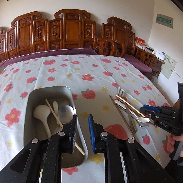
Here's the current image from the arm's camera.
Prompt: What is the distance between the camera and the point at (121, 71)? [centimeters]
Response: 50.9

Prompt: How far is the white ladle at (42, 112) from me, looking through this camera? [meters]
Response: 0.199

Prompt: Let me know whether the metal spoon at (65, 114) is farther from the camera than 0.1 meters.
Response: yep

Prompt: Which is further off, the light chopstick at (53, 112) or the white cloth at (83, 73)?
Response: white cloth

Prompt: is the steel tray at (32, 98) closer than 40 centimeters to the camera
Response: yep

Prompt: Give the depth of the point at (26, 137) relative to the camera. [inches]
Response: 4.8

